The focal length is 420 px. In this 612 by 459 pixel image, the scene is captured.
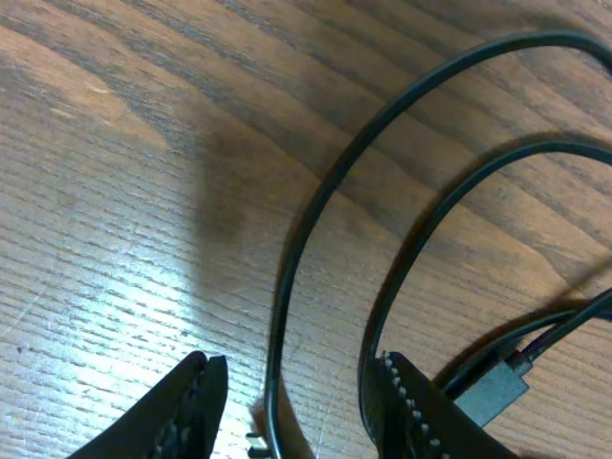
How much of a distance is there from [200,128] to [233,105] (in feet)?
0.04

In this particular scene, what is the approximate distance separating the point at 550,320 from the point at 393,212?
0.233 feet

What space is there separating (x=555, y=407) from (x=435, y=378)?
50 millimetres

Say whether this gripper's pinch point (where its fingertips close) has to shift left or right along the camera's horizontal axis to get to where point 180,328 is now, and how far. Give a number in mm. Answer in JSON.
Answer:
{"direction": "left", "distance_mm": 37}

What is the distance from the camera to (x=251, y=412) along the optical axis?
0.457 feet

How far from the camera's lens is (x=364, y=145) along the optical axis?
13.1cm

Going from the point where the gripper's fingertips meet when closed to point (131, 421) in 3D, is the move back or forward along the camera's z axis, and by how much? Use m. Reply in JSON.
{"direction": "back", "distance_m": 0.033}

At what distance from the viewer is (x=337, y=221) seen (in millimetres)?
134

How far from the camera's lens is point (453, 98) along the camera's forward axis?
133 mm

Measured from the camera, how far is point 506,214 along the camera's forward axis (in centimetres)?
14.1

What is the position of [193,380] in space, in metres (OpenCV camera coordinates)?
(-0.022, 0.029, 0.079)

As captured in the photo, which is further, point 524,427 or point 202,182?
point 524,427

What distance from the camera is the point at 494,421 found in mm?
153

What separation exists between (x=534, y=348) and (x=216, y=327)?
0.11 metres

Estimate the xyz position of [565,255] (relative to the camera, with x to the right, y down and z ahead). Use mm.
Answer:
(91, 9, 147)

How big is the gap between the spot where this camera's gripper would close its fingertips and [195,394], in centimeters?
2.4

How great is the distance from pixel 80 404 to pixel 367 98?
0.440ft

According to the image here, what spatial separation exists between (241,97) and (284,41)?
0.02 m

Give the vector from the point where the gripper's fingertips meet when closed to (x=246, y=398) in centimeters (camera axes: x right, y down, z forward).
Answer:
(-1.7, 2.3, 4.3)

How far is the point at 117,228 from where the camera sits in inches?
4.92

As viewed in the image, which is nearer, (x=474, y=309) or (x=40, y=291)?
(x=40, y=291)

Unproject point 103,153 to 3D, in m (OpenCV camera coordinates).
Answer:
(-0.060, -0.023, 0.121)

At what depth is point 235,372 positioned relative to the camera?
136 millimetres

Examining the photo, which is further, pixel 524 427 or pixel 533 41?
pixel 524 427

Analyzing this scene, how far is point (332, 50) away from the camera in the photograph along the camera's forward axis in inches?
4.97
